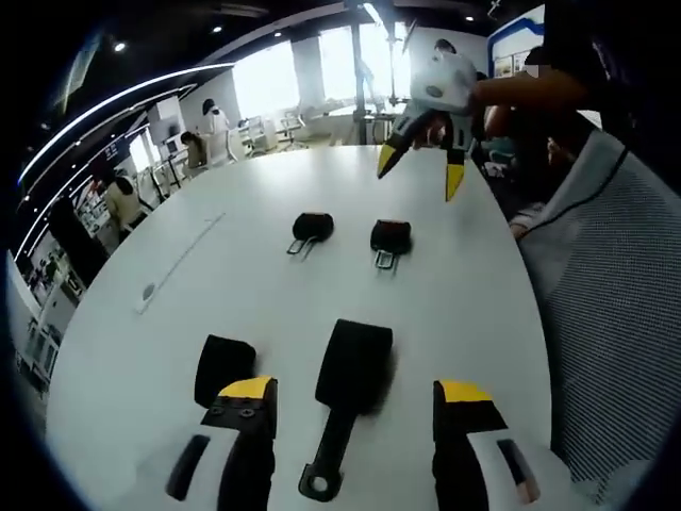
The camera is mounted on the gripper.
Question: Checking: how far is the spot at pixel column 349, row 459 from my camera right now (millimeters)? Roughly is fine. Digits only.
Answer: 129

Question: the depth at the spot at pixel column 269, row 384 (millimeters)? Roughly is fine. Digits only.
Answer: 93

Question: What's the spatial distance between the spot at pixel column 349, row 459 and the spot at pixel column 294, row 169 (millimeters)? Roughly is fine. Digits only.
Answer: 600

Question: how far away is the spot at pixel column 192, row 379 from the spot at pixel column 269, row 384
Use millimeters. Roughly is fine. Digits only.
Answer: 163

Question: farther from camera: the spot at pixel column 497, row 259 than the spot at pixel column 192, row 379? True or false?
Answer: true

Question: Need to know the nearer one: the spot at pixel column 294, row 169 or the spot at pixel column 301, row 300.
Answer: spot at pixel column 301, row 300

